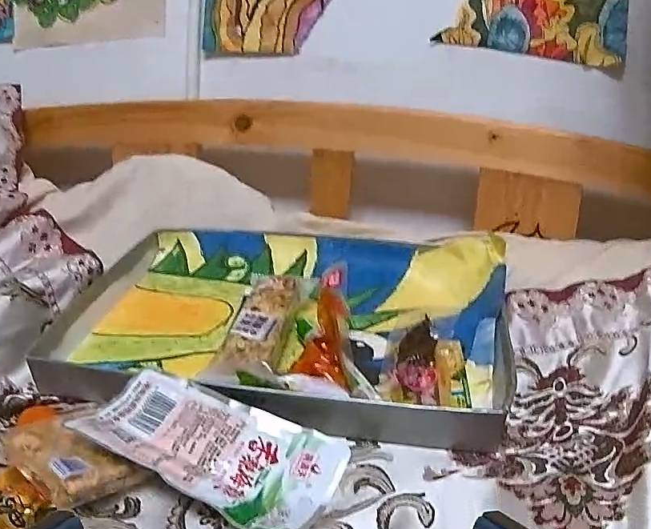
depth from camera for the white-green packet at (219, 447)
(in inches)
13.1 inches
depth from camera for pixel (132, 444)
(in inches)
12.6 inches
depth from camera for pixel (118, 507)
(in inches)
12.2 inches
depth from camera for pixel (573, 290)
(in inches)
20.1 inches
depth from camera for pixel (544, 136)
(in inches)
24.2 inches
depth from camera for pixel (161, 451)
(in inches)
12.7 inches
